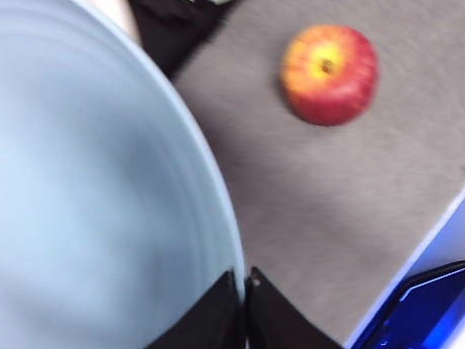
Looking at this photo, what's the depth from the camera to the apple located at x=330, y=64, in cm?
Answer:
I'd say 32.6 cm.
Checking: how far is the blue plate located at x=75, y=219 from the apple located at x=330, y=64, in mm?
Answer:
I'd say 220 mm.
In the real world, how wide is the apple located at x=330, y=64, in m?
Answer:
Close to 0.069 m.
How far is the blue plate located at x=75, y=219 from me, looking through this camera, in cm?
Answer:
The camera is 17.6 cm from the blue plate located at x=75, y=219.
